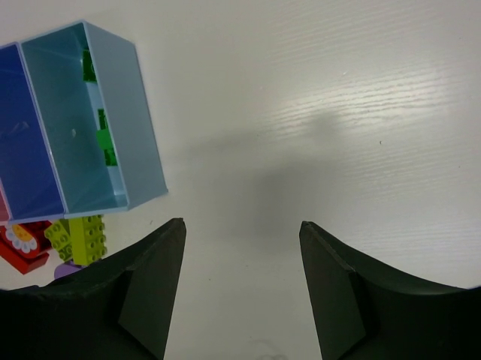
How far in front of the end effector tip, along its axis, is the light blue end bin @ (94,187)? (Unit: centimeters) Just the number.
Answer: 12.9
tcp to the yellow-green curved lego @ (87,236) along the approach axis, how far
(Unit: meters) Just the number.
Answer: 0.099
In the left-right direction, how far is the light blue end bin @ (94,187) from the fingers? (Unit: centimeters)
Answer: left 16.3
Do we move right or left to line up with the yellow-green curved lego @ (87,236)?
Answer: left
